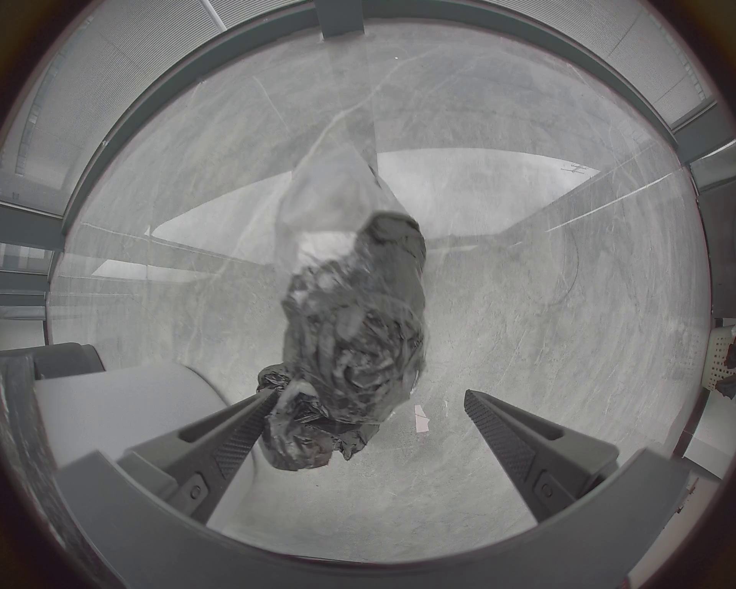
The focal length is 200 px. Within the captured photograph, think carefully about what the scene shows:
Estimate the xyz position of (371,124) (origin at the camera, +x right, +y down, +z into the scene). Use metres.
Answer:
(0.003, -0.157, 0.148)

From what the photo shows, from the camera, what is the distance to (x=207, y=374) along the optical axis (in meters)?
0.155

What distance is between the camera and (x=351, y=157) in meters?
0.148

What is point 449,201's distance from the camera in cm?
14.6

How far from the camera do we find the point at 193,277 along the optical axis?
157 millimetres

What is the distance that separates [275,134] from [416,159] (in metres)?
0.141

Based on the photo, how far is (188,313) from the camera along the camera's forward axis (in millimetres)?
158

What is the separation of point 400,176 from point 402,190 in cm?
1.3

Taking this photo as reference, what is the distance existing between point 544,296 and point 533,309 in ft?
0.056

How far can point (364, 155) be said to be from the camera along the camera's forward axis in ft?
0.485

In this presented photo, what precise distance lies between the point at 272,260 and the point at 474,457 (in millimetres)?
245

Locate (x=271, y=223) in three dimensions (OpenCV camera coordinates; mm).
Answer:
(-80, -60, 150)

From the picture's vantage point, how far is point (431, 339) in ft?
0.479

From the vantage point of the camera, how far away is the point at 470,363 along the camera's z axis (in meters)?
0.142

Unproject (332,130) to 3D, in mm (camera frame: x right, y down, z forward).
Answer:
(-32, -152, 148)

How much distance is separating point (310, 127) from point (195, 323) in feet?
0.722

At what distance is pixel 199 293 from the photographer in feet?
0.513

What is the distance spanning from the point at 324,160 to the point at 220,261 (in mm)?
129
